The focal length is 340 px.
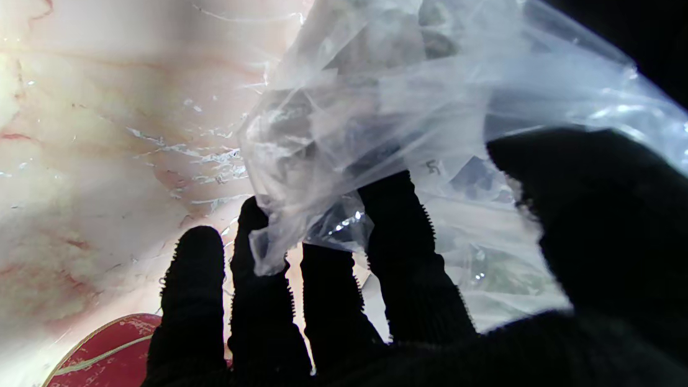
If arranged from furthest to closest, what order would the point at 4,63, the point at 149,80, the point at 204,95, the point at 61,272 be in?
1. the point at 204,95
2. the point at 149,80
3. the point at 61,272
4. the point at 4,63

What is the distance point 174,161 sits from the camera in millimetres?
261

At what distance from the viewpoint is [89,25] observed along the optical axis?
19.2 centimetres

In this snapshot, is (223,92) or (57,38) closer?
(57,38)

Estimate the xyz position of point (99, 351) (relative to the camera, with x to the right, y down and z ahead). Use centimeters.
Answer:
(-14.9, 9.7, 20.4)

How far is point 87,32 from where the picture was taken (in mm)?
191

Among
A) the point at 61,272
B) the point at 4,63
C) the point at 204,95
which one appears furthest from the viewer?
the point at 204,95

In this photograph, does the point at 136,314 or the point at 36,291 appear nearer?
the point at 36,291

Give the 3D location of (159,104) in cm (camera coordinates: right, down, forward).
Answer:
(-13.6, -6.6, 24.2)

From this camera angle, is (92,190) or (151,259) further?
(151,259)

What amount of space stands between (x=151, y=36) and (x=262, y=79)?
0.429ft

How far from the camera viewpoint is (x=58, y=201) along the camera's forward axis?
0.622ft

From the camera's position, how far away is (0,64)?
15.8cm

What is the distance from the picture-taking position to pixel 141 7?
0.719 ft

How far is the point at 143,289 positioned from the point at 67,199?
8.8 cm

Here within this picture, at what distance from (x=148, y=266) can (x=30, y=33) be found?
0.532 feet

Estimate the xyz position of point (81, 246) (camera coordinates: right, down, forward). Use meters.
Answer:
(-0.162, 0.033, 0.204)

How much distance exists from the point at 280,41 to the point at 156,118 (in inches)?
7.28

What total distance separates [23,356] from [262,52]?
30.0cm

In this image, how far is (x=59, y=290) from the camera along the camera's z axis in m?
0.20

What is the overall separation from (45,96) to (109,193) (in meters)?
0.07

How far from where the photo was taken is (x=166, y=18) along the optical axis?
23.8 cm

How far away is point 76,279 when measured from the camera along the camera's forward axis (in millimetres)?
204
